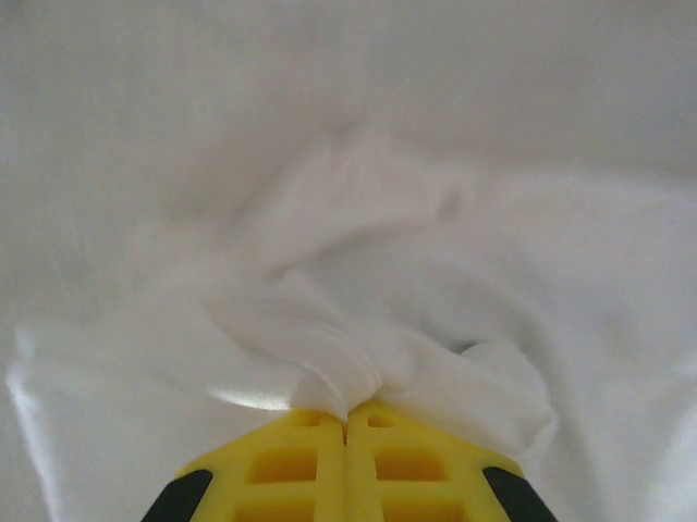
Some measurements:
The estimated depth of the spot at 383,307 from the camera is 199 millimeters.
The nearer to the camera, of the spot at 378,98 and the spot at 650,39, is the spot at 378,98.
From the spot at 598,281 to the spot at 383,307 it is 118 millimeters.
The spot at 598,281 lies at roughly 222 millimeters from the camera.
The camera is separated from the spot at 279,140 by 209 millimeters.
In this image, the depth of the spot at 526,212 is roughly 224 millimeters.
